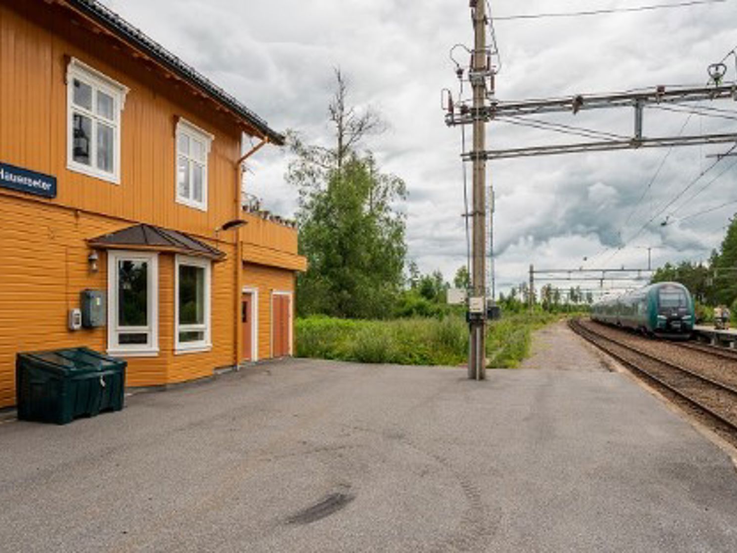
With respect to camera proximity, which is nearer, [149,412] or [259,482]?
[259,482]

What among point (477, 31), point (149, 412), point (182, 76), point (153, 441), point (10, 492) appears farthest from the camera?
point (477, 31)

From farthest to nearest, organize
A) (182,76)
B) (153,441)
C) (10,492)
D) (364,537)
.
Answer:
(182,76)
(153,441)
(10,492)
(364,537)

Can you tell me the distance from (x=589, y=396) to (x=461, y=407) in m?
3.05

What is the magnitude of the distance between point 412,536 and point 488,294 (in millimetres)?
10388

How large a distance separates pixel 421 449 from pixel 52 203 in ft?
22.9

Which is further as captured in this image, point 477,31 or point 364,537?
point 477,31

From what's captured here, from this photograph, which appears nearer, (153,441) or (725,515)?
(725,515)

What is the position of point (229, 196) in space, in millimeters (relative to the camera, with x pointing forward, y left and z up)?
(14698, 3513, 2017)

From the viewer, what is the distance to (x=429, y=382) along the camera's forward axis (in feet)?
42.5

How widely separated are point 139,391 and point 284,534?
7299 mm

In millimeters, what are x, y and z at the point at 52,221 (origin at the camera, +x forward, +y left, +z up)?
(9357, 5105, 881)

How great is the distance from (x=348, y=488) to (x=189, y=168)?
378 inches

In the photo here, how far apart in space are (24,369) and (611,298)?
4758 cm

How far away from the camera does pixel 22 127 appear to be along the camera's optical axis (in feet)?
28.7

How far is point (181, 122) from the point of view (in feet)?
41.3

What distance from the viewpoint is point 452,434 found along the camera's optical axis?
7.85m

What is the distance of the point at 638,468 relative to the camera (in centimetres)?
640

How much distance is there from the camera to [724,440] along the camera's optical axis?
826 centimetres

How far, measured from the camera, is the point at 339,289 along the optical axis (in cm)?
3524

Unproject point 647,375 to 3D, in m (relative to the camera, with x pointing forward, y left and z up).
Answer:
(15.55, -7.42, -2.65)

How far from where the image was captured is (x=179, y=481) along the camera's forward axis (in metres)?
5.62

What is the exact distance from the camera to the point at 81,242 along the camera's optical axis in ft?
32.8
